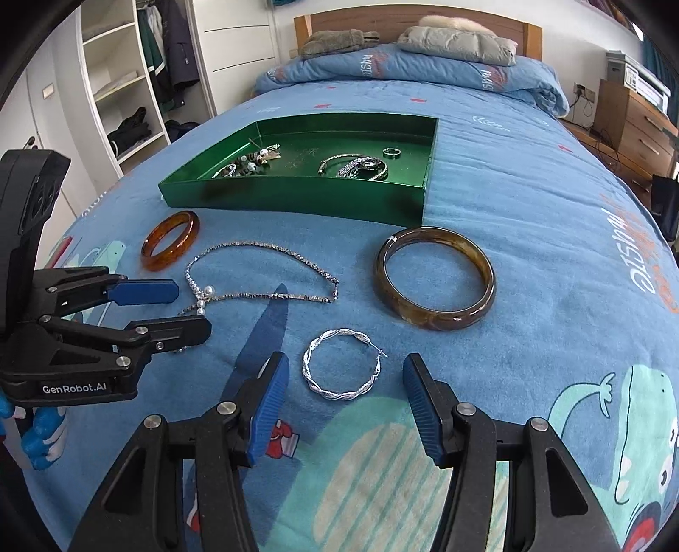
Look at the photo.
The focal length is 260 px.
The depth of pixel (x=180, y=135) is 112 centimeters.
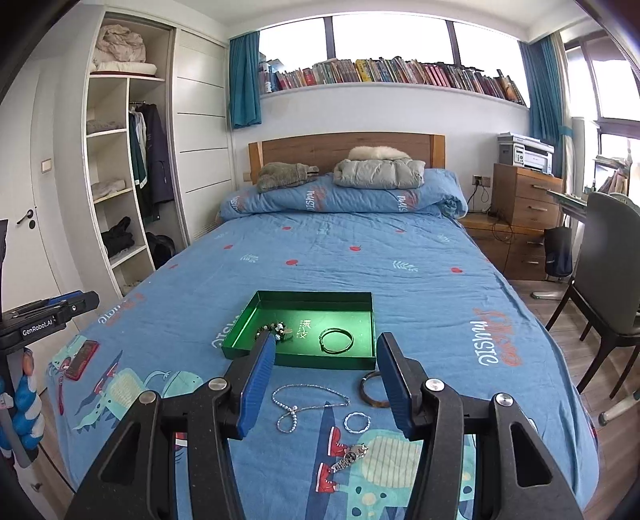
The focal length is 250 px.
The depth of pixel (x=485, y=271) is 73 centimeters.
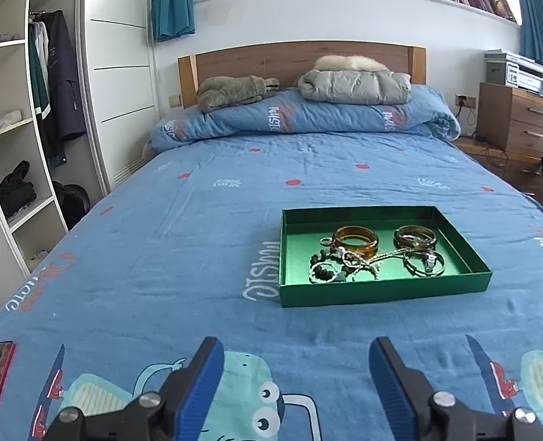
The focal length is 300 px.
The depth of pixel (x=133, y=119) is 160 centimeters.
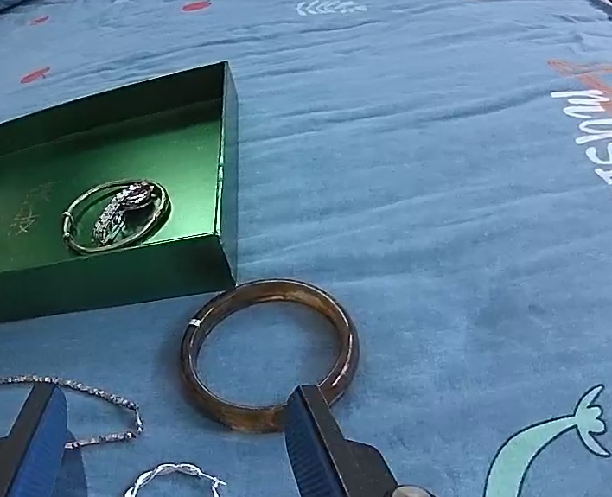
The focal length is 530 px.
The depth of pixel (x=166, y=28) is 63 centimeters.
